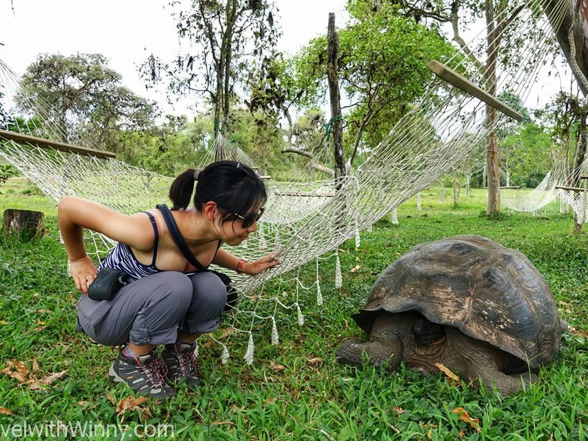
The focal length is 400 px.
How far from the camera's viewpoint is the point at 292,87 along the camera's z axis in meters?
7.46

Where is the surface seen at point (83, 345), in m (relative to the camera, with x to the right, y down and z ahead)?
(-1.01, 0.60, 1.92)

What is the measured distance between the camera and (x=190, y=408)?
55.1 inches

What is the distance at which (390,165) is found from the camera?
6.97ft

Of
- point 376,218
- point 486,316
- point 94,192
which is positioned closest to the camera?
point 486,316

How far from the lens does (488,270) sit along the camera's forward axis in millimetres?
1590

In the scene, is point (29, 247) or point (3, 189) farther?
point (3, 189)

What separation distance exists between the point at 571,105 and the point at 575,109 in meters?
0.42

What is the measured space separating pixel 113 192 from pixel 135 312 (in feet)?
5.96

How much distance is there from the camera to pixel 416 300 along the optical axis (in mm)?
1578

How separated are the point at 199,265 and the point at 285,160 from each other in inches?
847

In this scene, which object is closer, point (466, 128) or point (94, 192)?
point (466, 128)

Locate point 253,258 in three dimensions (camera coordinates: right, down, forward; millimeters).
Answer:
(-241, 228, 2369)

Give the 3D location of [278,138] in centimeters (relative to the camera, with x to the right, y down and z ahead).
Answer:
(-44, -228, 1109)

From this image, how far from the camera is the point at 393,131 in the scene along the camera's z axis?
7.22 feet

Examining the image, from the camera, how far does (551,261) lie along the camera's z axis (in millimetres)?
3505

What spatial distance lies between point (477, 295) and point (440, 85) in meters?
1.27

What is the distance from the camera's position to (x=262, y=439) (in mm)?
1238

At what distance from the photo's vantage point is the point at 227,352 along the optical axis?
172 cm

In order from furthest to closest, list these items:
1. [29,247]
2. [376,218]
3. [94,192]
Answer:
[29,247] → [94,192] → [376,218]

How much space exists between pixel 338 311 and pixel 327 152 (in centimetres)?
305

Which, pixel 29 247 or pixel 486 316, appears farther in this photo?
pixel 29 247

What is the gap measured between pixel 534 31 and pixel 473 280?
1.59m
